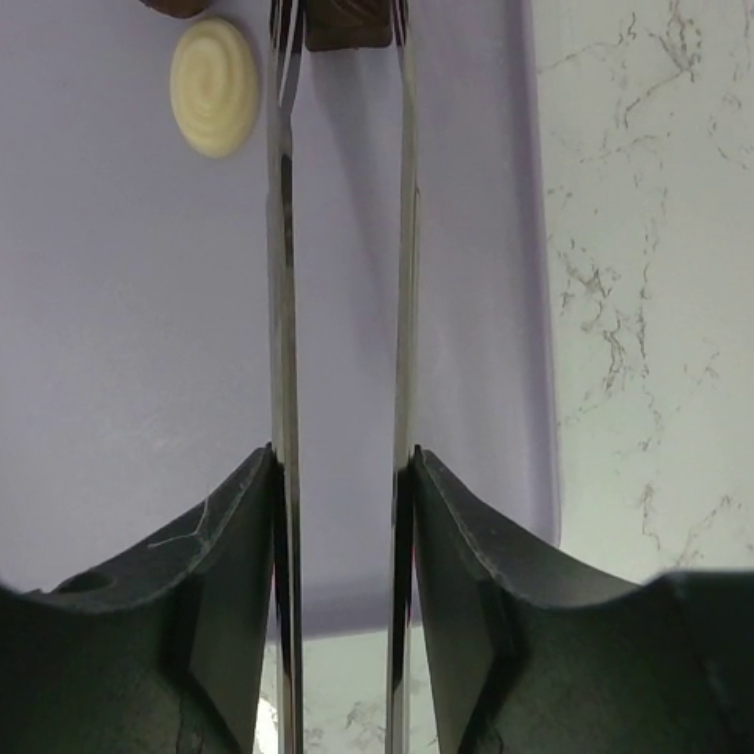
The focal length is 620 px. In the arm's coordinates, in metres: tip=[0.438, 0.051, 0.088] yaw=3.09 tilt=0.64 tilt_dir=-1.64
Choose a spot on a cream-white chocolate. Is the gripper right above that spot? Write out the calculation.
Cream-white chocolate: pixel (215, 82)
Going straight down, the gripper lands at: (342, 392)
Error right in the picture ~ -0.037 m
Error up in the picture ~ 0.099 m
Picture right, in the arm's axes = (cos(yaw), sin(yaw)) = (cos(3.09), sin(3.09)) = (-0.999, 0.052)
Picture up, in the arm's axes = (-sin(yaw), cos(yaw)) = (-0.052, -0.999)
Move = error right * picture right + error up * picture up = -0.037 * (-0.999, 0.052) + 0.099 * (-0.052, -0.999) = (0.032, -0.101) m
Goal = tip + move = (0.438, 0.051) + (0.032, -0.101) = (0.470, -0.050) m
Length of the move = sqrt(0.032**2 + (-0.101)**2) = 0.106 m
Lined up (within 0.02 m)? 0.106 >= 0.02, so no
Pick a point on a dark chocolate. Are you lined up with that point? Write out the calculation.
Dark chocolate: pixel (341, 24)
Going straight down, the gripper lands at: (342, 392)
Error right in the picture ~ 0.001 m
Error up in the picture ~ 0.115 m
Picture right, in the arm's axes = (cos(yaw), sin(yaw)) = (cos(3.09), sin(3.09)) = (-0.999, 0.052)
Picture up, in the arm's axes = (-sin(yaw), cos(yaw)) = (-0.052, -0.999)
Move = error right * picture right + error up * picture up = 0.001 * (-0.999, 0.052) + 0.115 * (-0.052, -0.999) = (-0.007, -0.115) m
Goal = tip + move = (0.438, 0.051) + (-0.007, -0.115) = (0.431, -0.064) m
Length of the move = sqrt((-0.007)**2 + (-0.115)**2) = 0.115 m
Lined up (within 0.02 m)? 0.115 >= 0.02, so no
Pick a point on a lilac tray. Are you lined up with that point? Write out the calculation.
Lilac tray: pixel (62, 267)
Going straight down, the gripper lands at: (342, 392)
Error right in the picture ~ -0.093 m
Error up in the picture ~ 0.044 m
Picture right, in the arm's axes = (cos(yaw), sin(yaw)) = (cos(3.09), sin(3.09)) = (-0.999, 0.052)
Picture up, in the arm's axes = (-sin(yaw), cos(yaw)) = (-0.052, -0.999)
Move = error right * picture right + error up * picture up = -0.093 * (-0.999, 0.052) + 0.044 * (-0.052, -0.999) = (0.091, -0.049) m
Goal = tip + move = (0.438, 0.051) + (0.091, -0.049) = (0.529, 0.002) m
Length of the move = sqrt(0.091**2 + (-0.049)**2) = 0.103 m
Lined up (within 0.02 m)? 0.103 >= 0.02, so no
